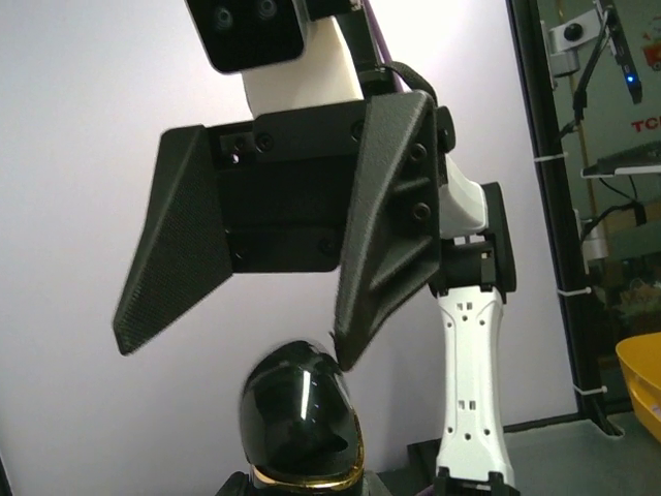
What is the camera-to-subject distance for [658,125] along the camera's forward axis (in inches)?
90.39

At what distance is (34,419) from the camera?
29.34 inches

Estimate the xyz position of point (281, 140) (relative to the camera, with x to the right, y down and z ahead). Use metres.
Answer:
(-0.020, -0.043, 0.180)

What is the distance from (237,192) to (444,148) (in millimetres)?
161

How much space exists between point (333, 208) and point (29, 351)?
2.552 feet

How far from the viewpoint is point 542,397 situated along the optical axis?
2.401ft

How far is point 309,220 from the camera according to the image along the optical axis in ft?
0.618

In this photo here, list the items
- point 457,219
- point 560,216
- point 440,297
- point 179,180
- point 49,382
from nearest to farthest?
point 179,180 < point 457,219 < point 440,297 < point 560,216 < point 49,382

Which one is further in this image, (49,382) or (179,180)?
(49,382)

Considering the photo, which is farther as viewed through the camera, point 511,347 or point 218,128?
point 511,347

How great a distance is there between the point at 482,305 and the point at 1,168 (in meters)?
0.756

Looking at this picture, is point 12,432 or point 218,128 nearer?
point 218,128

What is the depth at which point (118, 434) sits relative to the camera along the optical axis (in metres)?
0.745

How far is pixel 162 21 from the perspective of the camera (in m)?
0.674

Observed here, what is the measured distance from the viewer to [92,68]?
68.3 centimetres

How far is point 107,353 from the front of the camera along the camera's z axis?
73.2 centimetres

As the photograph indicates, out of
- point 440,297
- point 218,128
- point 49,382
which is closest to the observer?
point 218,128

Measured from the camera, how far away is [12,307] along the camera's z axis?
72.5 cm

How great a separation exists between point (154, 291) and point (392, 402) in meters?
0.664

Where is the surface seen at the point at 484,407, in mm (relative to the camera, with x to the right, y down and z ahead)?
(148, 154, 439)

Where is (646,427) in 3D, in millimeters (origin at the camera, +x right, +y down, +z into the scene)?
(432, 246, 635)

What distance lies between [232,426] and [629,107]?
2464mm
